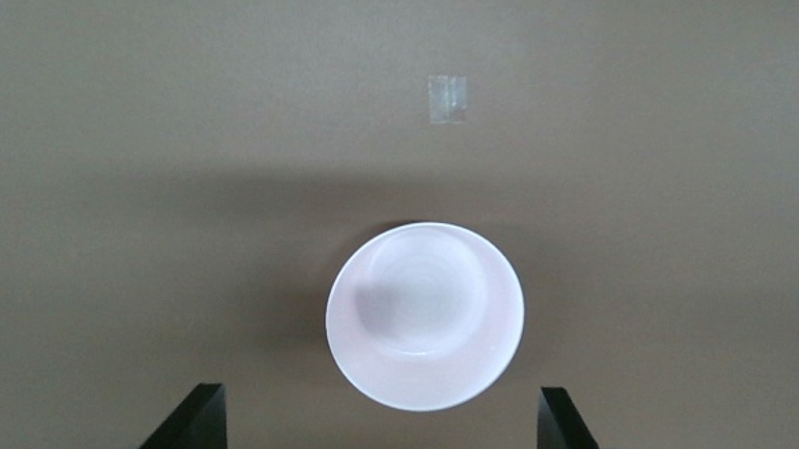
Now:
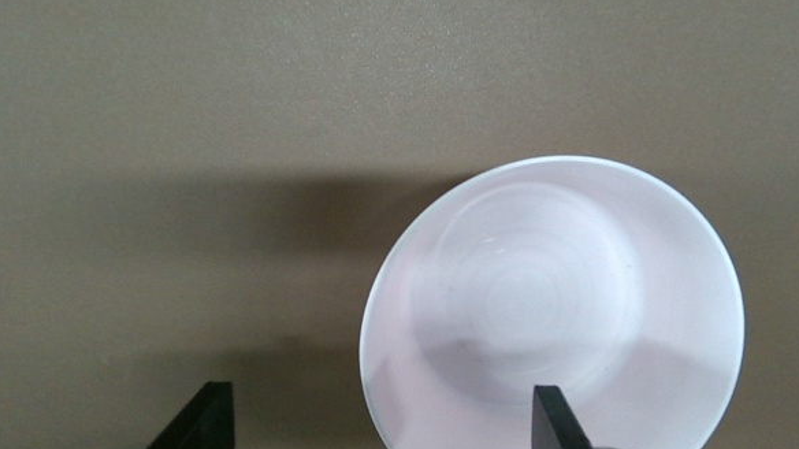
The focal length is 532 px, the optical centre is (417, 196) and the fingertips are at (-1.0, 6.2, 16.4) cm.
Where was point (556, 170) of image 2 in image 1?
[441, 227]
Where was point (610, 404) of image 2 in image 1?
[464, 354]
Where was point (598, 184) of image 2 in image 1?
[464, 237]
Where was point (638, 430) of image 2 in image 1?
[473, 367]
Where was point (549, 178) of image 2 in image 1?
[437, 228]
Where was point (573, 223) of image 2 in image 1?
[451, 253]
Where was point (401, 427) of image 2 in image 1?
[347, 356]
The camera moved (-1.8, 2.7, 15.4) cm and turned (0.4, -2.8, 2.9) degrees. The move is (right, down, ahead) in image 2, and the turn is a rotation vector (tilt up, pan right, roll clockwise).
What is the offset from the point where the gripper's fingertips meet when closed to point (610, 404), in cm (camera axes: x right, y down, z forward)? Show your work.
Match in image 1: (464, 354)
Lens distortion: small
Corrected for the turn = (464, 354) rotated by (-0.4, 2.8, -2.9) degrees = (499, 356)
Parallax in x = 499 − 610 = -111 px
Pixels from centre = 499 − 417 = 82 px
Depth = (focal length × move right − pixels from centre × move ahead) / parallax = (532 × (-1.8) − 82 × 15.4) / (-111) = (-957.6 − 1262.8) / (-111) = -2220.4 / (-111) = 20.0 cm
Right of the camera = (x − centre x) × depth / focal length = (610 − 417) × 20.0 / 532 = 7.3 cm
Down from the camera = (y − centre y) × depth / focal length = (404 − 196) × 20.0 / 532 = 7.8 cm
Offset = (right, down, depth) − fingertips = (7.3, 7.8, 20.0) − (-1.0, 6.2, 16.4) = (8.3, 1.6, 3.6) cm
Is that point where the fingertips would close? no
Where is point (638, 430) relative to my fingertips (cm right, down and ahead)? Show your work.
Match in image 1: (473, 367)
Lens distortion: small
Corrected for the turn = (473, 367) rotated by (-0.4, 2.8, -2.9) degrees = (508, 369)
Parallax in x = 508 − 638 = -130 px
Pixels from centre = 508 − 417 = 91 px
Depth = (focal length × move right − pixels from centre × move ahead) / parallax = (532 × (-1.8) − 91 × 15.4) / (-130) = (-957.6 − 1401.4) / (-130) = -2359 / (-130) = 18.1 cm
Right of the camera = (x − centre x) × depth / focal length = (638 − 417) × 18.1 / 532 = 7.5 cm
Down from the camera = (y − centre y) × depth / focal length = (430 − 196) × 18.1 / 532 = 8.0 cm
Offset = (right, down, depth) − fingertips = (7.5, 8.0, 18.1) − (-1.0, 6.2, 16.4) = (8.5, 1.8, 1.7) cm
Is that point where the fingertips would close? no
